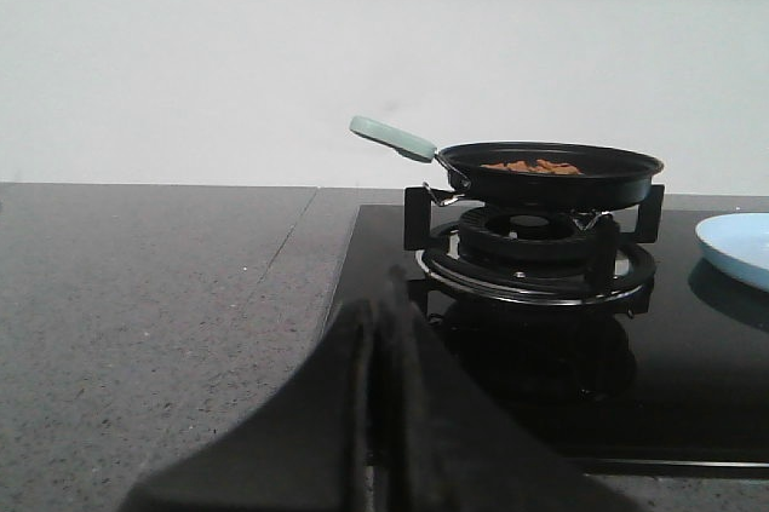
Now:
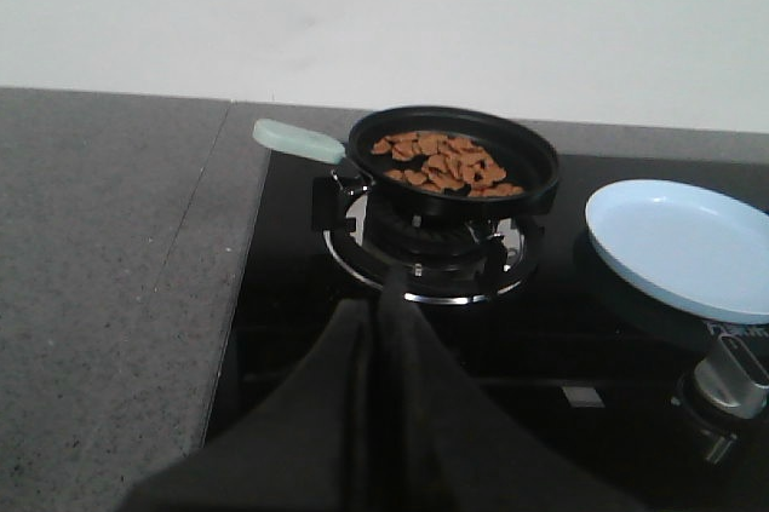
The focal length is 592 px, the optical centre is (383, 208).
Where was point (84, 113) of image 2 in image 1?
[185, 197]
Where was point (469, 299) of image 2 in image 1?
[582, 301]
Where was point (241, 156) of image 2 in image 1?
[329, 218]
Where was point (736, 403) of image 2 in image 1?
out of view
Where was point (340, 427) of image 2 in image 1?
on the gripper
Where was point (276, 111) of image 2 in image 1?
[361, 192]
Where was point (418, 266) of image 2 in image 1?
[520, 274]
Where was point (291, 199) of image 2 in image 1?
[380, 241]
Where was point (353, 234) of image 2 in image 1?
[448, 253]
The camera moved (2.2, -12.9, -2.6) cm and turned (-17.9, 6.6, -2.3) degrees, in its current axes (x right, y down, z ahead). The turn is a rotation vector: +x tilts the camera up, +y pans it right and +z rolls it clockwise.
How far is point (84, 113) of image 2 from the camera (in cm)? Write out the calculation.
Same point in image 1: (185, 197)
Lens distortion: small
With the camera's turn undone = (185, 197) rotated by (17.9, -6.6, 2.3) degrees = (95, -12)
Disparity in y = -12 - 113 = -125 px
Pixels from centre = -12 - 208 = -220 px
Depth = (focal length · move down - pixels from centre · move ahead) / disparity = (592 · (-12.9) - (-220) · (-2.6)) / (-125) = (-7636.8 - 572) / (-125) = -8208.8 / (-125) = 65.7 cm
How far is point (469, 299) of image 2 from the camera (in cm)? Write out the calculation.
Same point in image 1: (582, 301)
Lens distortion: small
With the camera's turn undone = (582, 301) rotated by (17.9, -6.6, 2.3) degrees = (508, 121)
Disparity in y = 121 - 299 = -178 px
Pixels from centre = 121 - 208 = -87 px
Depth = (focal length · move down - pixels from centre · move ahead) / disparity = (592 · (-12.9) - (-87) · (-2.6)) / (-178) = (-7636.8 - 226.2) / (-178) = -7863 / (-178) = 44.2 cm
